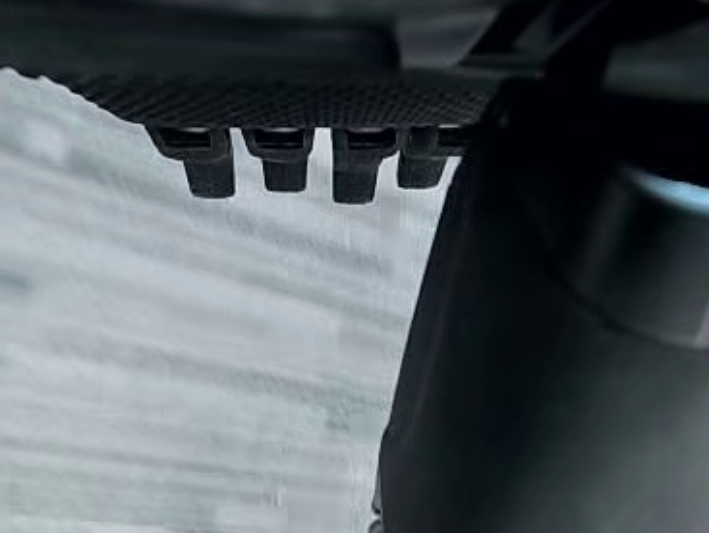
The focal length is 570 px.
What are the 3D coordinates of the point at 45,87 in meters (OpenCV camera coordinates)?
(-0.290, -0.168, 0.529)

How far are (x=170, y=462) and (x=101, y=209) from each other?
25.7 cm

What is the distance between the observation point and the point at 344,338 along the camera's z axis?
2.195ft

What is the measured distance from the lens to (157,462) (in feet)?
1.788

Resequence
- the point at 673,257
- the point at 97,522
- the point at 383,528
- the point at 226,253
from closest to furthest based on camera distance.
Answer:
1. the point at 673,257
2. the point at 383,528
3. the point at 97,522
4. the point at 226,253

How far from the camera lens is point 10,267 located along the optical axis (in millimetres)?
499

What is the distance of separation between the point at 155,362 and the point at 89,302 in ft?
0.280

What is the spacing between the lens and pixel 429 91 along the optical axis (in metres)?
0.062

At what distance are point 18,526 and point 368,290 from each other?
1.399 ft

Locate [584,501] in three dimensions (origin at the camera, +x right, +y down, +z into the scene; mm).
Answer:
(19, 20, 50)

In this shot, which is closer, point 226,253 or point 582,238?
point 582,238

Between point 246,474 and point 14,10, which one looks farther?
point 246,474

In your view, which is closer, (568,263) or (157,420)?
(568,263)

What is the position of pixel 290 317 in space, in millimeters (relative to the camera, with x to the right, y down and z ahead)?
(-72, 57, 636)

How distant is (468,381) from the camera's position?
53 mm

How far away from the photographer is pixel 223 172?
6.67 inches

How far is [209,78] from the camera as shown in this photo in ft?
0.198

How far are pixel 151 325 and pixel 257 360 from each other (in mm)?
119

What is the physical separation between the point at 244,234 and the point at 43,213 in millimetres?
197

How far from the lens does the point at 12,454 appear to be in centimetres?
48.3

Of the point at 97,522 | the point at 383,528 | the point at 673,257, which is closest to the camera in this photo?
the point at 673,257

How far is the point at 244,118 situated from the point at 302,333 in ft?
1.876

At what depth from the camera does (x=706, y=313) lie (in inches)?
1.71
